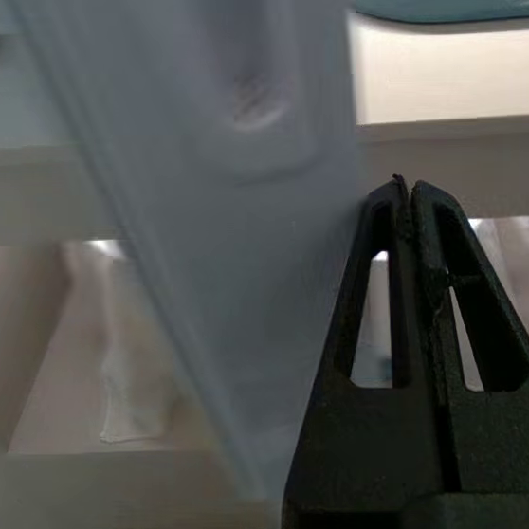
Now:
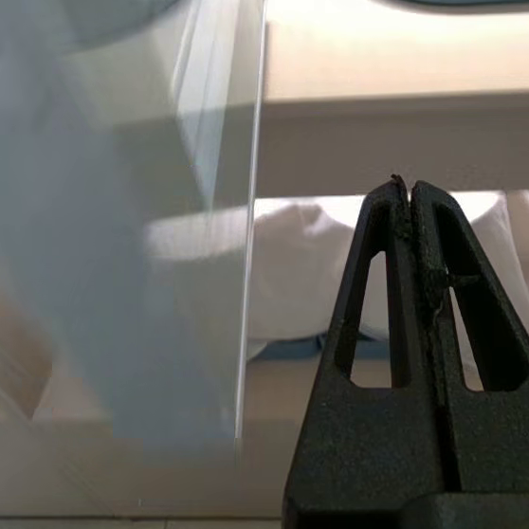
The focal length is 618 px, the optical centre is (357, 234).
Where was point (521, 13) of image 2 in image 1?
[504, 31]
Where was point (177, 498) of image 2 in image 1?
[163, 526]
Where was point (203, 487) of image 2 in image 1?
[189, 516]
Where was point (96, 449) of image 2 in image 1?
[76, 483]
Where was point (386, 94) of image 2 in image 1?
[364, 122]
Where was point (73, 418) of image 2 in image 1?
[50, 453]
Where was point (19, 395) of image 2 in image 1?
out of view
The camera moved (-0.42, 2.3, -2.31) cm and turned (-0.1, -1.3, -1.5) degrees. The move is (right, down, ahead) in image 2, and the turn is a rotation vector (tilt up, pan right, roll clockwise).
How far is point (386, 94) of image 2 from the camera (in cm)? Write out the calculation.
Same point in image 1: (364, 122)
Lens distortion: small
With the camera's turn undone = (364, 122) rotated by (0.1, 1.3, 1.5) degrees = (381, 121)
Disparity in y = 121 − 94 = 27 px
Pixels from centre = 121 − 234 = -113 px
Depth = (focal length × move down − pixels from centre × move ahead) ÷ disparity = (618 × 2.3 − (-113) × (-2.31)) ÷ 27 = (1421.4 − 261.03) ÷ 27 = 1160.37 ÷ 27 = 43.0 cm
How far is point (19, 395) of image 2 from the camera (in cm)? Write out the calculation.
Same point in image 1: out of view, so can't triangulate
Estimated depth ≈ 79.9 cm
